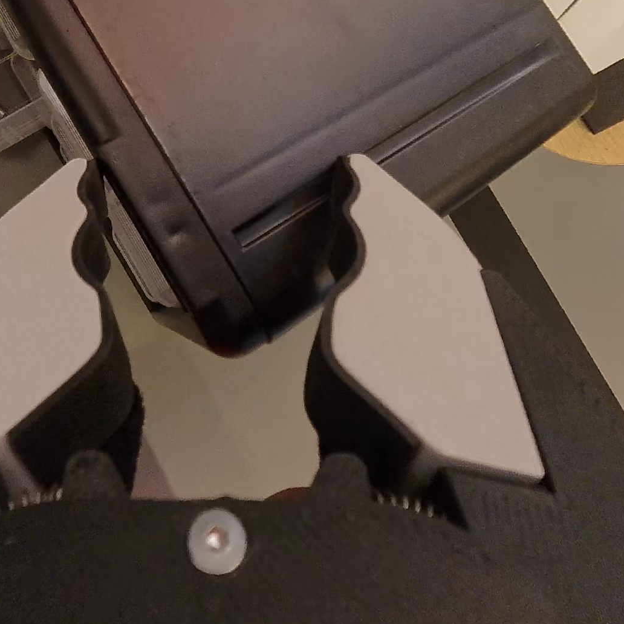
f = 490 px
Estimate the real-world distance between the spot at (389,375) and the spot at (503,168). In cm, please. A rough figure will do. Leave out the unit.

12

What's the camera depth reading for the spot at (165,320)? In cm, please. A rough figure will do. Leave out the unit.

22

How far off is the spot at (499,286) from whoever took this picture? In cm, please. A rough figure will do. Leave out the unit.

10

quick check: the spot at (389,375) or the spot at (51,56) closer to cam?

spot at (389,375)

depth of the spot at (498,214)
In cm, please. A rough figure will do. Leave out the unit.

43

